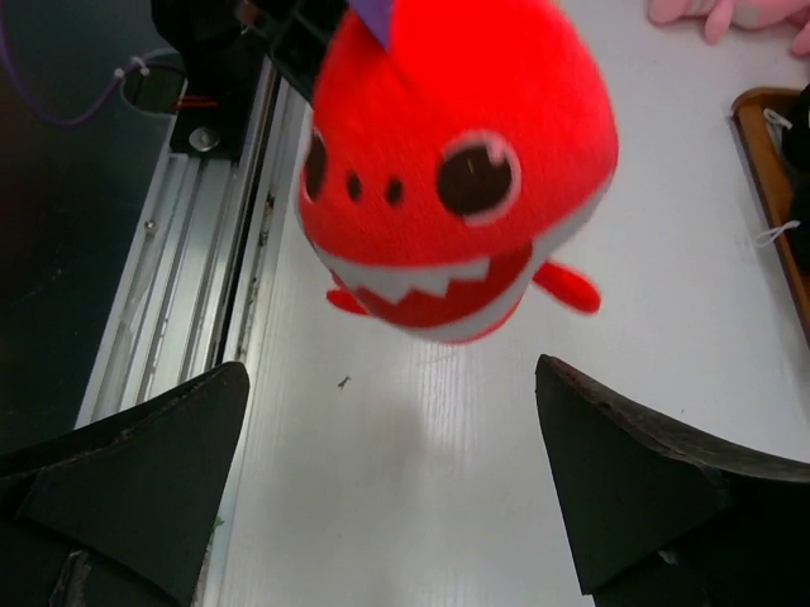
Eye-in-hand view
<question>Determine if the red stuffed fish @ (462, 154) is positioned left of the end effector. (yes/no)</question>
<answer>no</answer>
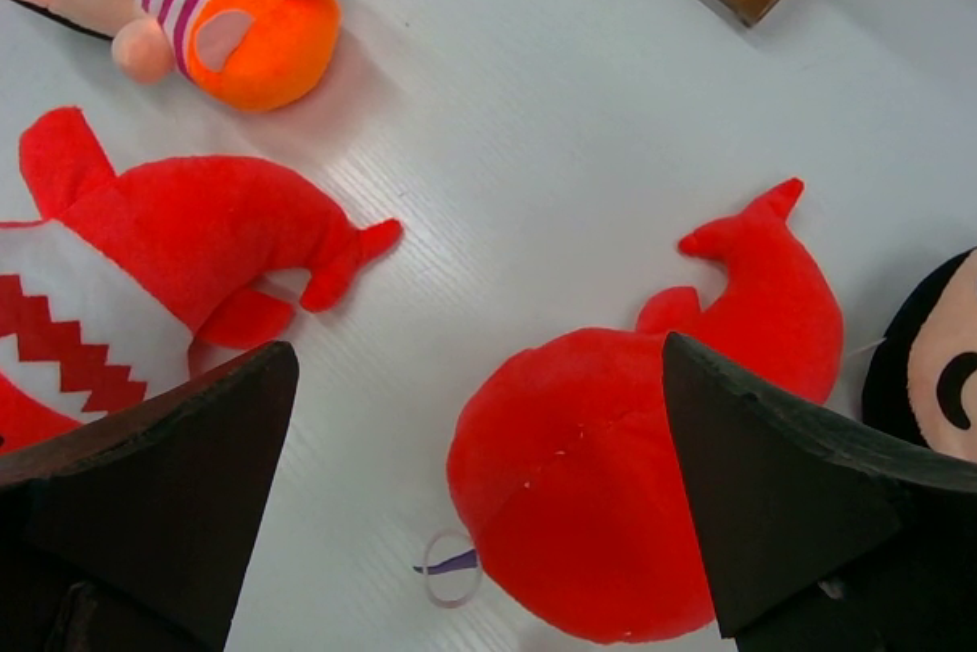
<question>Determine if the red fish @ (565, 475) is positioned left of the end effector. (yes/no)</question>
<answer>no</answer>
